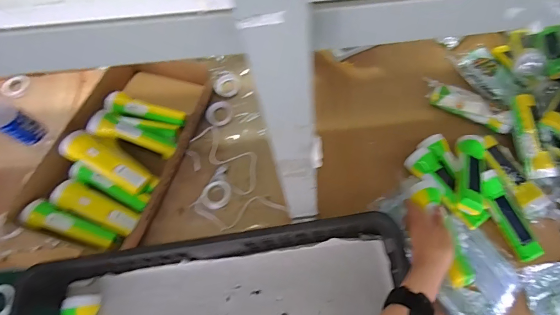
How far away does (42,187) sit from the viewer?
0.694 metres

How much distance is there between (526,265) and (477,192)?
15.9 centimetres

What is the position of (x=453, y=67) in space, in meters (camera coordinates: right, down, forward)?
(0.419, -0.216, 0.783)

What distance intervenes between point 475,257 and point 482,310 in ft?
0.275

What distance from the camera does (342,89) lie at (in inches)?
30.82

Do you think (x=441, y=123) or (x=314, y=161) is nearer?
(x=314, y=161)

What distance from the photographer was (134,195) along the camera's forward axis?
677 millimetres

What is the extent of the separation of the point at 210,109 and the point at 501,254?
0.664 meters

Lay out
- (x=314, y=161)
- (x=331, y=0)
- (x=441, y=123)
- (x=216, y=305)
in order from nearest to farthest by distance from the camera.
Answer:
1. (x=331, y=0)
2. (x=314, y=161)
3. (x=216, y=305)
4. (x=441, y=123)

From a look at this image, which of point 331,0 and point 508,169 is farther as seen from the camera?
point 508,169

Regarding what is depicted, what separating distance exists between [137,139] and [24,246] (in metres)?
0.302

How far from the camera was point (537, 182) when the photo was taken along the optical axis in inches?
24.46

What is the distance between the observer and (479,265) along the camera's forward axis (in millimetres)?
581

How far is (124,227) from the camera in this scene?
663 mm

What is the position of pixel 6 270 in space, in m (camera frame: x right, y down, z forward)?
(-0.514, 0.213, 0.741)

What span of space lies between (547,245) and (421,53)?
1.613 ft

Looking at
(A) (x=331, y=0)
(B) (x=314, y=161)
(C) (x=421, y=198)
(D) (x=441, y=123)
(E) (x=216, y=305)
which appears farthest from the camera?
(D) (x=441, y=123)

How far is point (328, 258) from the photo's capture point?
622 millimetres

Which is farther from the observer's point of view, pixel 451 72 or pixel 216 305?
pixel 451 72

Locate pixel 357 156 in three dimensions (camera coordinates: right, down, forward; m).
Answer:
(0.166, -0.002, 0.712)

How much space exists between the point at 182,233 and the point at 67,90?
1.659 ft

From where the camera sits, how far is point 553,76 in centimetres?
62.1

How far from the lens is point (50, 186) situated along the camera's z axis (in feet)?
2.305
